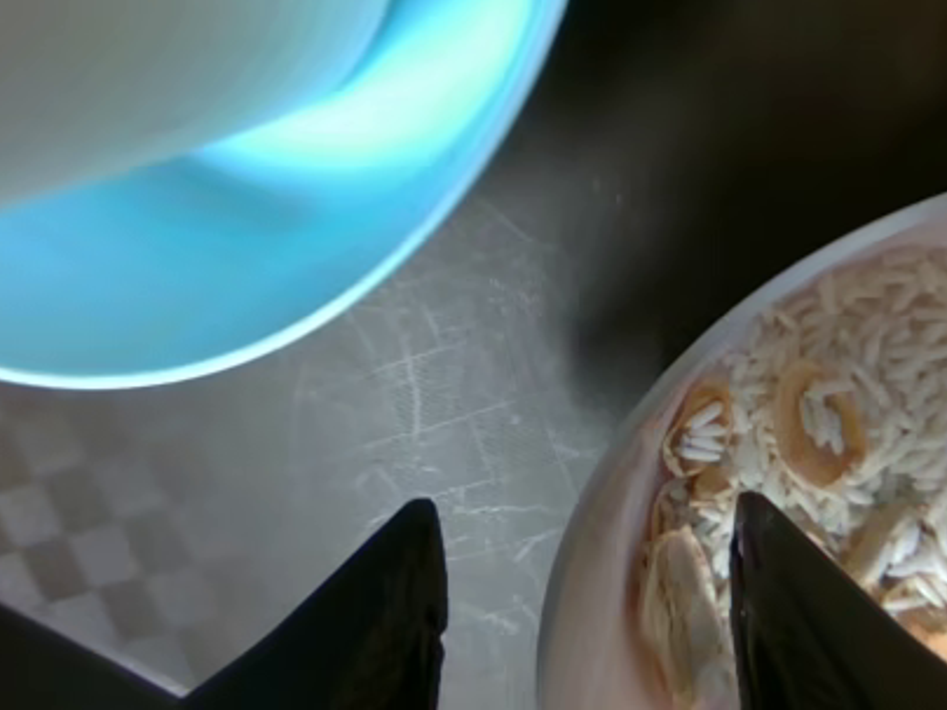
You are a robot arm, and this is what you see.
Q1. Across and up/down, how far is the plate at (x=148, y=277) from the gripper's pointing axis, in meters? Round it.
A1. Go 0.06 meters left and 0.03 meters up.

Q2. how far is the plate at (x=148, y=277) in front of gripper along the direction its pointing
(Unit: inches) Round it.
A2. 1 inch.

